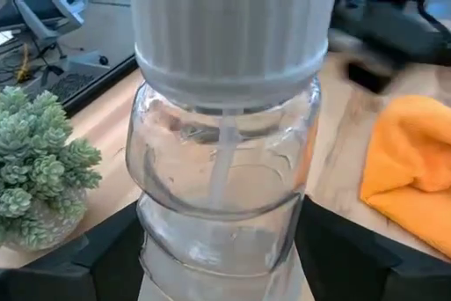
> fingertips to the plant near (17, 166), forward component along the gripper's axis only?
Around 8.9cm forward.
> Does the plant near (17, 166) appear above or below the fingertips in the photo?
The plant near (17, 166) appears above the fingertips in the photo.
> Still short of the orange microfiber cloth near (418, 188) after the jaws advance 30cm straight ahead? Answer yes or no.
No
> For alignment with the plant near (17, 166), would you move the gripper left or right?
Left, as far as I can tell.
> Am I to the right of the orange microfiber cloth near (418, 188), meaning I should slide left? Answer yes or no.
No
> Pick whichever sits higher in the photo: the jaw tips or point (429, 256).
In the photo, the jaw tips appear higher than point (429, 256).
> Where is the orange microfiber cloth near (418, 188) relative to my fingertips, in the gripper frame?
Move 18.9cm right, 5.4cm down and 13.4cm forward.
